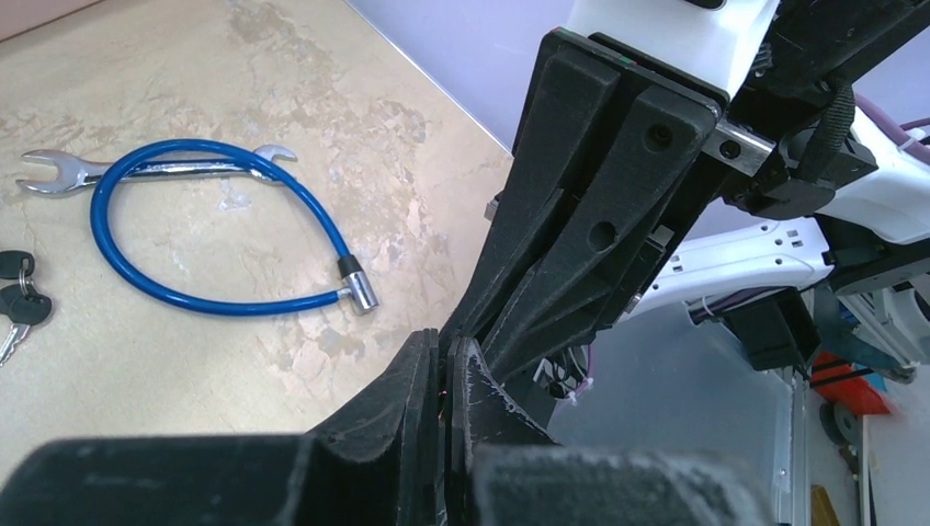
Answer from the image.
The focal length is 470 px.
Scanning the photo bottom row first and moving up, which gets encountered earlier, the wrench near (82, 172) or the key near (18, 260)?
the key

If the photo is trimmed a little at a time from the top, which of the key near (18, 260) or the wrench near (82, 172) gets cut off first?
the wrench

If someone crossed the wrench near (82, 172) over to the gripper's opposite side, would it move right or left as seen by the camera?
right

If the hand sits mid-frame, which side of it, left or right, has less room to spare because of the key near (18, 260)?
left

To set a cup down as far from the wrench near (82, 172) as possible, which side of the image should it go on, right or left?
right

